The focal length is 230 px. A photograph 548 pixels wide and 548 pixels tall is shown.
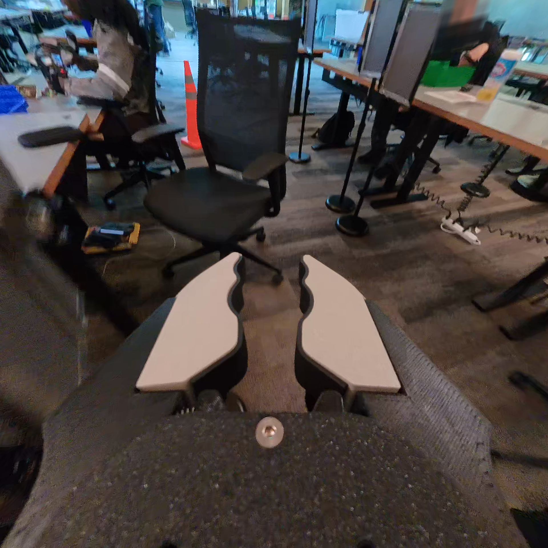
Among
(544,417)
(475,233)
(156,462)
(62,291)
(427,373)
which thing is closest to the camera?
(156,462)

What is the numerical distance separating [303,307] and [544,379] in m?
1.635

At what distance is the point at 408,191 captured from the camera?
6.228 ft

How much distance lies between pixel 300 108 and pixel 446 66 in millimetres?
2581

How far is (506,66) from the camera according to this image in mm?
1149

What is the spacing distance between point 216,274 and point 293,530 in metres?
0.085

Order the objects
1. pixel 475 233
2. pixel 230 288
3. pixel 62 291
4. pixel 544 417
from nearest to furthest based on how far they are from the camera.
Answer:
pixel 230 288 < pixel 62 291 < pixel 544 417 < pixel 475 233

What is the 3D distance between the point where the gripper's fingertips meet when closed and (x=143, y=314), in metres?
1.256

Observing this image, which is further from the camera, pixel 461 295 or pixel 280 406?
pixel 461 295

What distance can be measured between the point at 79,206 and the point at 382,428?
2.310m

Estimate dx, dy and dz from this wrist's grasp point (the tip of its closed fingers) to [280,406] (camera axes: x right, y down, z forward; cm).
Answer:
(2.6, 55.1, 79.3)

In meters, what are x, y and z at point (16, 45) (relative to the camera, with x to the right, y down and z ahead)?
(-4.690, -4.164, 4.196)

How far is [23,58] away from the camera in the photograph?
4198 millimetres

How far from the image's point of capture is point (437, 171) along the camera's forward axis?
7.847ft

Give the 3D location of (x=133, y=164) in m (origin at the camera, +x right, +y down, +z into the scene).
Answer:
(-1.142, -0.887, 1.864)

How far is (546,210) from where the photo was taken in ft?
6.690

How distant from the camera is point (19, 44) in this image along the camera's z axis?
4250 mm

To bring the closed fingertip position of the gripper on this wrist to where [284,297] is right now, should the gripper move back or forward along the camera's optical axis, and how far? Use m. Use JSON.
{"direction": "forward", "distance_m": 1.145}

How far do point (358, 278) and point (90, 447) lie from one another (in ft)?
4.827

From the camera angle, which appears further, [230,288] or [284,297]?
[284,297]

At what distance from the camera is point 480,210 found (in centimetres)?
198.3

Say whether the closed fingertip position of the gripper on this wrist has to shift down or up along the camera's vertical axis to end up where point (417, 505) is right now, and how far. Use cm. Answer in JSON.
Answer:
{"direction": "down", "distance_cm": 5.0}

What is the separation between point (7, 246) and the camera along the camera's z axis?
180mm

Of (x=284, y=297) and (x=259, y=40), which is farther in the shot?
(x=284, y=297)

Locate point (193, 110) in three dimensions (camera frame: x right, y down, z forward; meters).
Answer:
(-0.829, -1.671, 2.355)

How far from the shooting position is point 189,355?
0.069 m

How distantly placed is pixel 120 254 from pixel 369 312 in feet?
5.523
